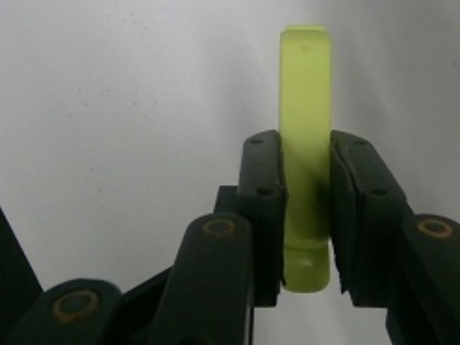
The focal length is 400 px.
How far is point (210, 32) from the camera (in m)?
0.151
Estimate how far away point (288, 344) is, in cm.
15.8
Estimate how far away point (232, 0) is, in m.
0.149
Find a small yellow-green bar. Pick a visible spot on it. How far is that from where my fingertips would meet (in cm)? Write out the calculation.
Where the fingertips would meet: pixel (303, 179), depth ≈ 11.2 cm
Small yellow-green bar: pixel (303, 115), depth ≈ 8.9 cm
Ahead = object depth − fingertip depth = 8.9 − 11.2 = -2.3 cm
Right of the fingertips ≈ -0.2 cm
Down from the fingertips ≈ -1.5 cm
Distance = √(ahead² + right² + down²) = √((-2.3)² + (-0.2)² + (-1.5)²) = 2.8 cm
